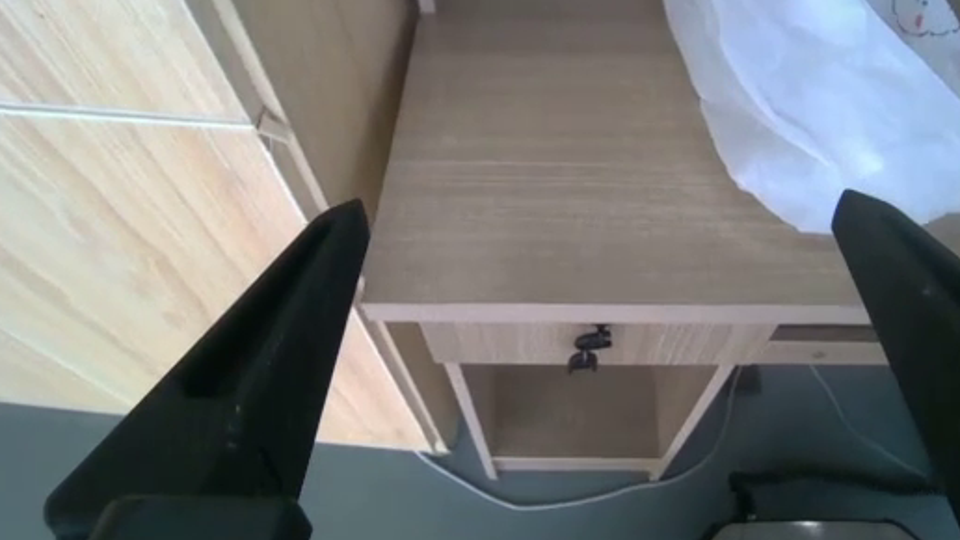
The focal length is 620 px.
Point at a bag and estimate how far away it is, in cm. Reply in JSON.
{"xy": [832, 62], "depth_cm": 42.2}
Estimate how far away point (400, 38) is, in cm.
58.5
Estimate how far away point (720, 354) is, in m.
0.533
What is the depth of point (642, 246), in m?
0.454
